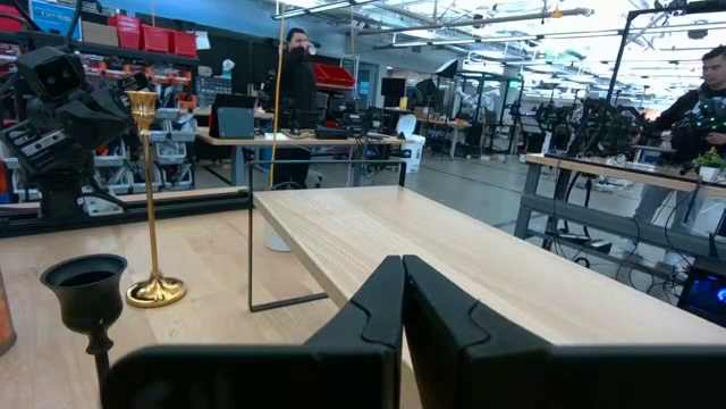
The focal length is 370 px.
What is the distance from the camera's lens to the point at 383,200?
421mm

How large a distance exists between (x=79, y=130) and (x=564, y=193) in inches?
111.23

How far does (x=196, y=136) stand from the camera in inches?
89.08

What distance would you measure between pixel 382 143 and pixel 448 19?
2.667 m

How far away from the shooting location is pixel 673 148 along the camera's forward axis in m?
2.228

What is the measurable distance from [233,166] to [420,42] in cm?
331.0

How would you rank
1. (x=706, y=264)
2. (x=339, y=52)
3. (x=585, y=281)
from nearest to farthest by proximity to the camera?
(x=585, y=281), (x=706, y=264), (x=339, y=52)

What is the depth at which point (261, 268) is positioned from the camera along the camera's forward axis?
1.784 feet

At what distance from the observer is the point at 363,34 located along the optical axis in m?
4.840

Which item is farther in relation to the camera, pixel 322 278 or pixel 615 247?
pixel 615 247

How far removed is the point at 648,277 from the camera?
2250mm

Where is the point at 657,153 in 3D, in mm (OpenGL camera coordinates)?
(1851, 331, -2297)

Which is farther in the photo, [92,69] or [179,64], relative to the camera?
[179,64]

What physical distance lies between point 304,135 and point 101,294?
2644 millimetres

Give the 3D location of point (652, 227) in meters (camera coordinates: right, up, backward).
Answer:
(1.652, -0.123, -2.083)

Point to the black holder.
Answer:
[86, 283]

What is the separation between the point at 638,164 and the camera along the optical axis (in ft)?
7.517

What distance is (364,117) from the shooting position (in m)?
3.246
